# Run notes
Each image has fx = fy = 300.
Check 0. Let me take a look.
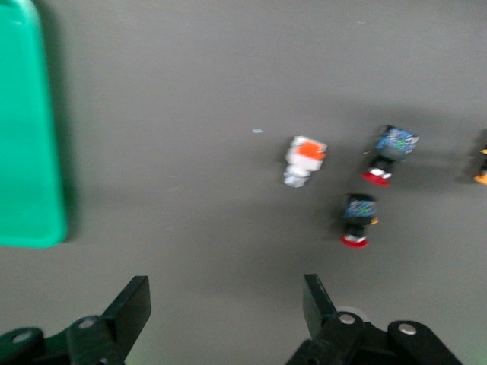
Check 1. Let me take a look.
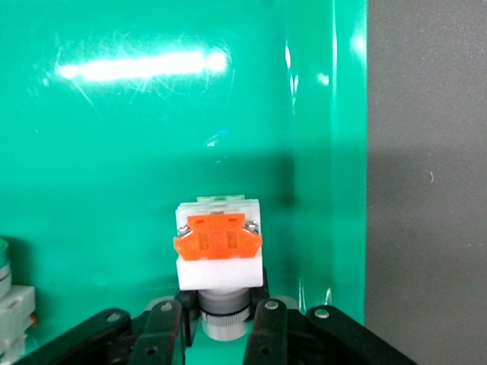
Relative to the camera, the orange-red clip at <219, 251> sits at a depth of 0.125 meters.
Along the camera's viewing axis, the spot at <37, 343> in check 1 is 0.163 meters out.
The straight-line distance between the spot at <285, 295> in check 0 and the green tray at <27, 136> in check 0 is 0.451 meters.
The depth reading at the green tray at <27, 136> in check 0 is 0.387 meters.
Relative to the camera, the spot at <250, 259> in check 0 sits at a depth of 0.468 meters.
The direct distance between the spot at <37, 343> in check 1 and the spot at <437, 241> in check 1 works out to 0.226 meters.
